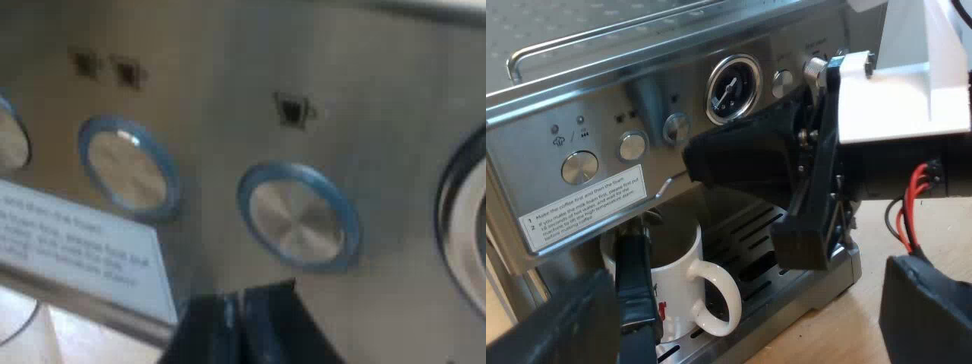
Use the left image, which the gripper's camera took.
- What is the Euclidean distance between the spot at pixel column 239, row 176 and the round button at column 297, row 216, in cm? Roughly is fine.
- 1 centimetre
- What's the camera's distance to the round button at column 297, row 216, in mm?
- 126 millimetres
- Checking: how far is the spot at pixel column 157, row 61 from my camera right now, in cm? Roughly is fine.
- 12 centimetres
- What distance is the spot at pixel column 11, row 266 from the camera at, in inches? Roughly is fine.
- 7 inches
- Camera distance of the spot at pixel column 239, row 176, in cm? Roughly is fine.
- 13 centimetres
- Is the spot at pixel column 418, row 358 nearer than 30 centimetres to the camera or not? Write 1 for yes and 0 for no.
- 1
